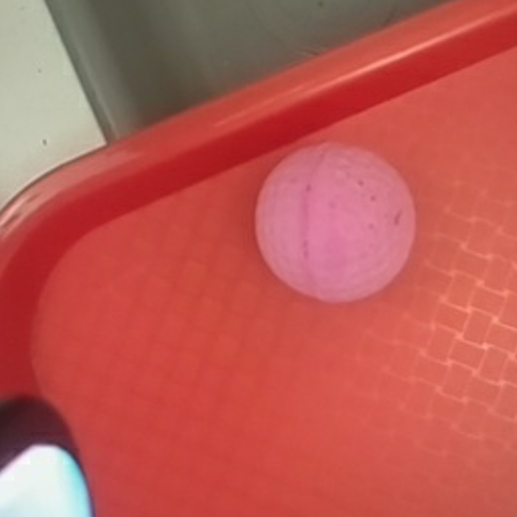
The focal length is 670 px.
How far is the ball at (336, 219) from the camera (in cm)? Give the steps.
Actual size ≈ 3.9 cm
Edges: (314, 297), (357, 147)
Apparent size = sqrt((357 - 314)^2 + (297 - 147)^2) = 156 px
Depth = focal length * actual size / apparent size = 670 * 3.9 / 156 = 16.8 cm
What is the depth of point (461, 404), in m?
0.192
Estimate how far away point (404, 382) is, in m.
0.192
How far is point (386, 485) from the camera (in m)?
0.190
